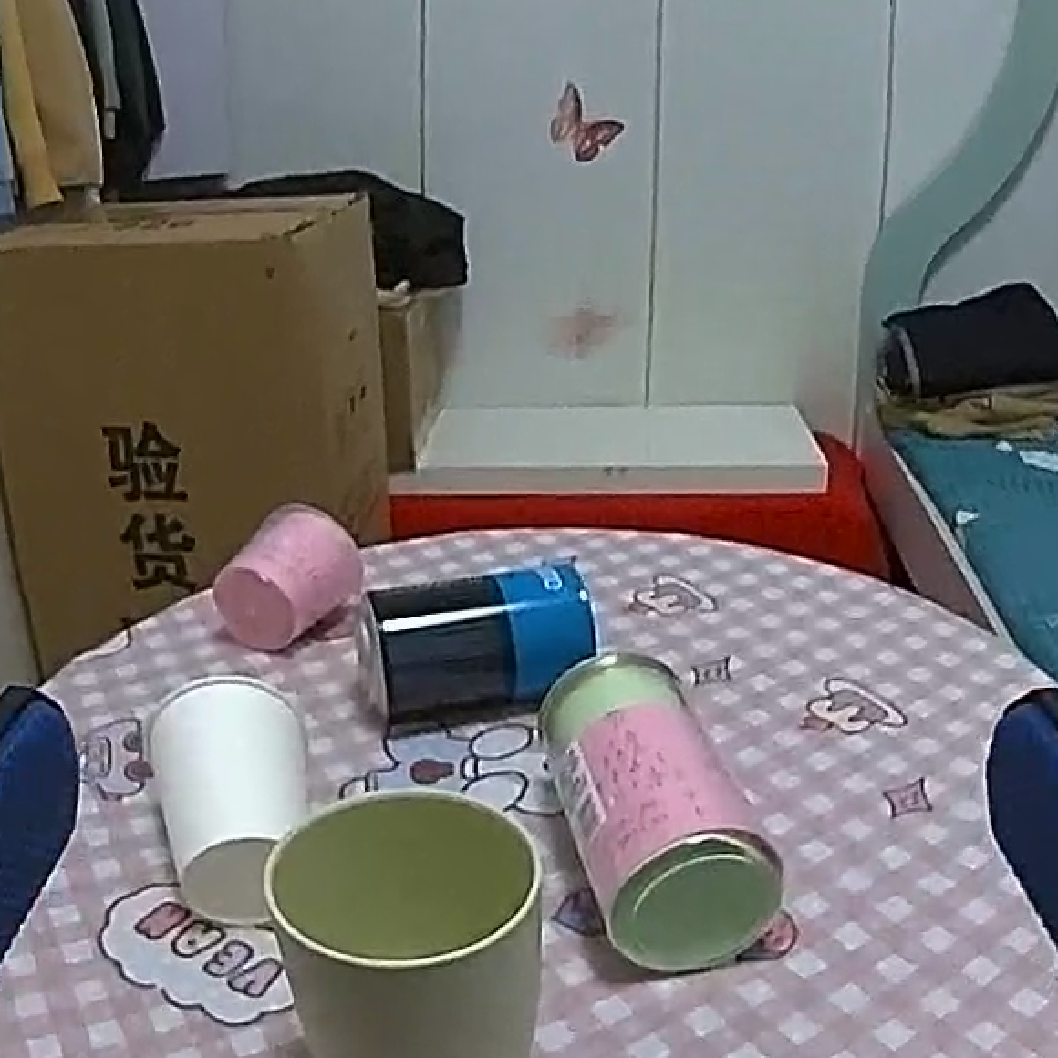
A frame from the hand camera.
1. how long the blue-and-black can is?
11.8 cm
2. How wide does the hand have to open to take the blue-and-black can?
6.6 cm
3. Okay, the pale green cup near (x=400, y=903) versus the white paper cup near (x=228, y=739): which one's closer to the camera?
the pale green cup
